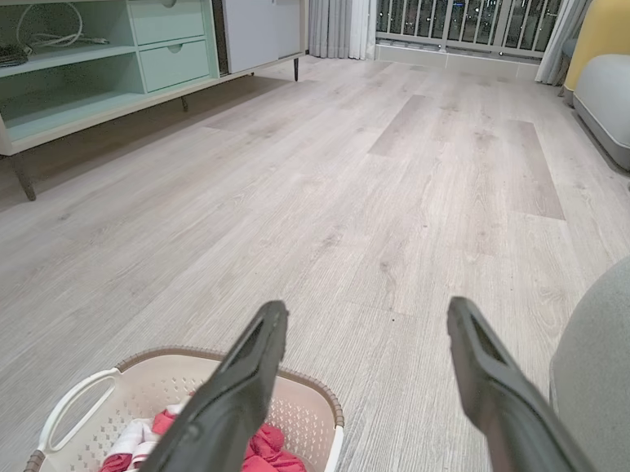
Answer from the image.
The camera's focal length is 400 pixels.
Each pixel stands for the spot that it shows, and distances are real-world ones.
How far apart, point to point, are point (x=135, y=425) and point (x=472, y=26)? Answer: 421.8 cm
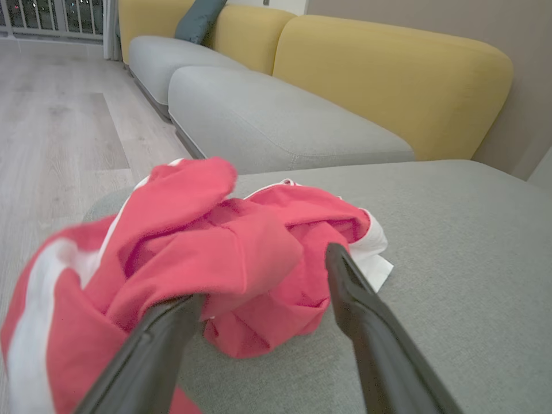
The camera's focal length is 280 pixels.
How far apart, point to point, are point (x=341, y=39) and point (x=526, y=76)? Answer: 72.9 cm
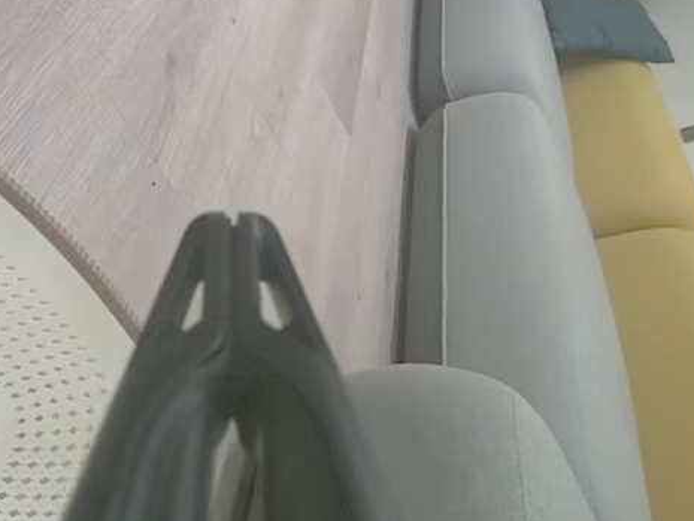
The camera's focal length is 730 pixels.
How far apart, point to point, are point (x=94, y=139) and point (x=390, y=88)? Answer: 132.3 cm
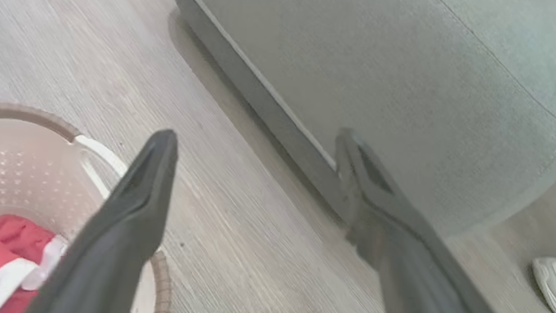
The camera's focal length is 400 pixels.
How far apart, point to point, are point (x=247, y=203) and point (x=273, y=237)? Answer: 5.8 cm
